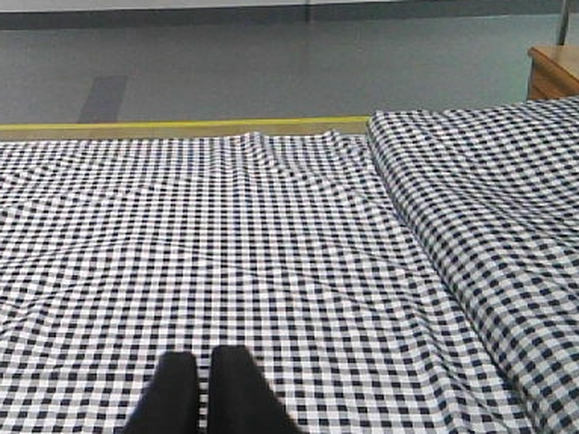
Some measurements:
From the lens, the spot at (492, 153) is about 1.250 m away.
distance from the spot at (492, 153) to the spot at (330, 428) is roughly 0.647 m
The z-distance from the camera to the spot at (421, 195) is 1.141 m.
